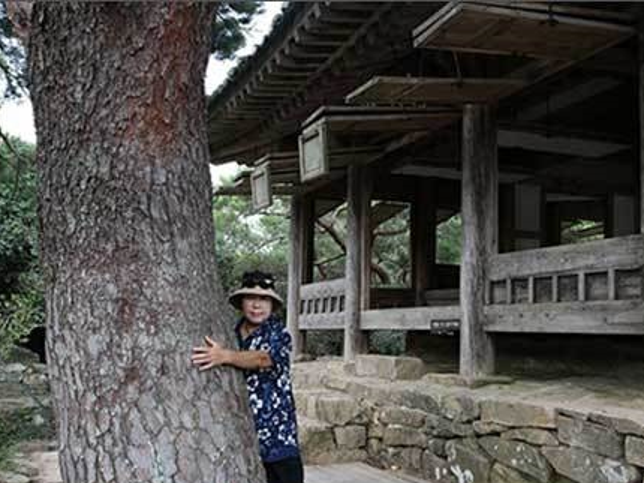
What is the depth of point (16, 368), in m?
10.617
